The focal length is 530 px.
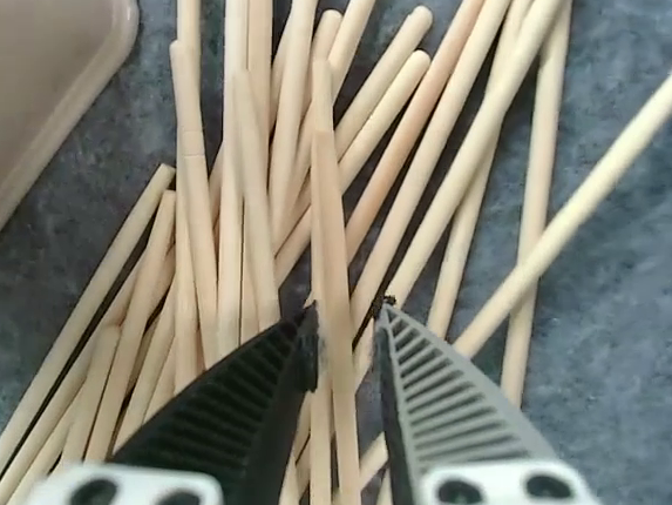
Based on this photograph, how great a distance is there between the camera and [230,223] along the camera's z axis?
12.8 centimetres

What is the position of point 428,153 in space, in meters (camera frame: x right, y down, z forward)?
(0.022, -0.024, 0.128)

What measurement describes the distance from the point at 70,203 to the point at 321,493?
4.16 inches

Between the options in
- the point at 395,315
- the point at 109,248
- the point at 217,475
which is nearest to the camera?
the point at 217,475

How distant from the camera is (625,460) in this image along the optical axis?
14.3 centimetres

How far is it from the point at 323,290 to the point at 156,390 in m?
0.058

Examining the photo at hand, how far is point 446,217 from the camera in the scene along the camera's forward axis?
0.431 ft

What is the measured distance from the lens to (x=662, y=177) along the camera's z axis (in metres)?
0.128

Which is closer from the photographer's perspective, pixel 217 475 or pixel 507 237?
pixel 217 475

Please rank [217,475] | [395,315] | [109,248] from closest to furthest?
1. [217,475]
2. [395,315]
3. [109,248]

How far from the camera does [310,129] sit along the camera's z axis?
126 millimetres

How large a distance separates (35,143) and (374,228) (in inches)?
3.61

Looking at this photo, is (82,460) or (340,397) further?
(82,460)

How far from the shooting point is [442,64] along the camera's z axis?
12.6 cm

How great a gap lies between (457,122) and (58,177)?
0.111m

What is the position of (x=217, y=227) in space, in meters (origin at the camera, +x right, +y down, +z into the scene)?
(-0.030, -0.006, 0.133)

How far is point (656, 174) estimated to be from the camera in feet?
0.421

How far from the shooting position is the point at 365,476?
146 mm

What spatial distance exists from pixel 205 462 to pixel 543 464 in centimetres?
5.2

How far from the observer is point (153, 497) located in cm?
7.4

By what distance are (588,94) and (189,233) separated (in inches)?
4.05

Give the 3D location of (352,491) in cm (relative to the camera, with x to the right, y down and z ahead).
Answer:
(0.4, 6.3, 14.2)

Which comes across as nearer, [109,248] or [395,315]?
[395,315]
